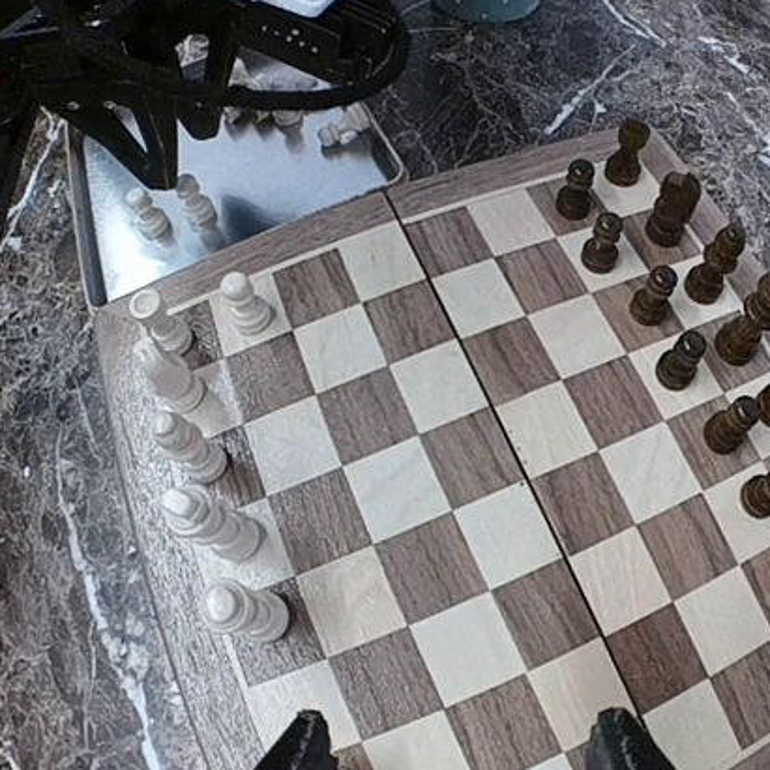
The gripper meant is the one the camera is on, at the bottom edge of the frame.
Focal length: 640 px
[INFO] gripper advance to level with the board near x=512, y=549: 0.11m
[INFO] range to the white pawn near x=201, y=459 from gripper tips: 0.16m
[INFO] left or right from the gripper to the board near x=512, y=549: Right
